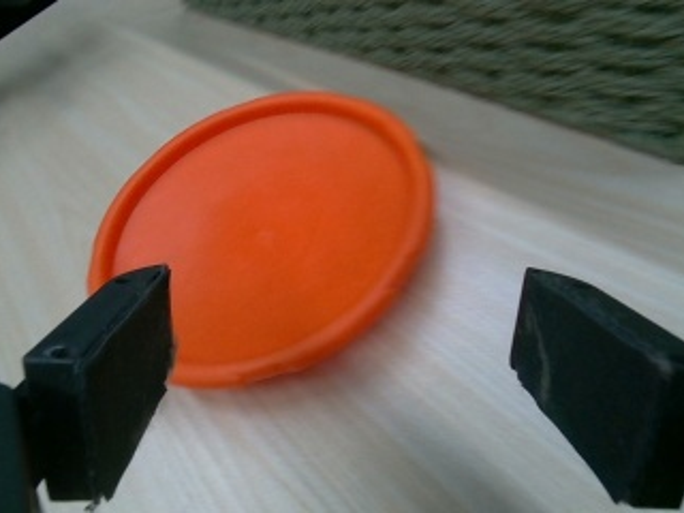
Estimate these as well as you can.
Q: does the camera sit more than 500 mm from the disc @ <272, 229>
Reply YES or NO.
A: NO
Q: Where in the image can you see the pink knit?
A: Not in frame
